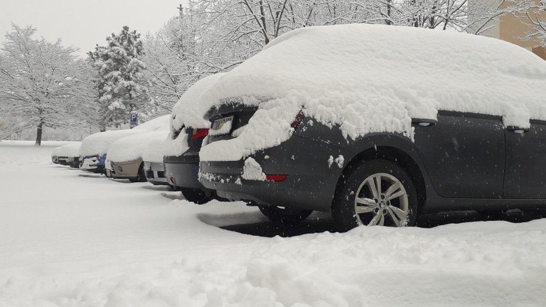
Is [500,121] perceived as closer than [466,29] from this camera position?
Yes

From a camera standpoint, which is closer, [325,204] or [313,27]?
[325,204]

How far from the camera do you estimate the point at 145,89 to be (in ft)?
161

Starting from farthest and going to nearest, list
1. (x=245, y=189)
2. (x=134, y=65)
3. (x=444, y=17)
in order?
1. (x=134, y=65)
2. (x=444, y=17)
3. (x=245, y=189)

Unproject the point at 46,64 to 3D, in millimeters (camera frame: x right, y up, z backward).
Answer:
(-18315, 7196, -39206)

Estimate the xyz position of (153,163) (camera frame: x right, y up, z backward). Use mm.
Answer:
(-1680, -140, -6760)

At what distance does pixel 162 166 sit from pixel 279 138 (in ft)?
11.6

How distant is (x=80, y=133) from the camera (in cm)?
4309

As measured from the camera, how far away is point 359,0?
16482mm

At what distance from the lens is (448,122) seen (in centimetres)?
375

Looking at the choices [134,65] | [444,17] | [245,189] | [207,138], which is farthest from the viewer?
[134,65]

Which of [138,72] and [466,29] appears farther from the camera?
[138,72]

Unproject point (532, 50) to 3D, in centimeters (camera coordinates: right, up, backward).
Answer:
(1066, 425, -1896)

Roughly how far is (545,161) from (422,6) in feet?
38.3

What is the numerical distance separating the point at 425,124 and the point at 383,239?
3.62 ft

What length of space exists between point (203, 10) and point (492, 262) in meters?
16.2

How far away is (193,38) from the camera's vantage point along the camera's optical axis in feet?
96.4

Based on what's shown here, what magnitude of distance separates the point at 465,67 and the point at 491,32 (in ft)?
59.6

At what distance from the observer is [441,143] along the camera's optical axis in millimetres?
3712

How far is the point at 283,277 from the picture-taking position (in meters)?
2.19

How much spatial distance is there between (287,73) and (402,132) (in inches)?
38.7

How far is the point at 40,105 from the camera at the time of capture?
3813cm

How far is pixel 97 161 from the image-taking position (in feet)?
39.9
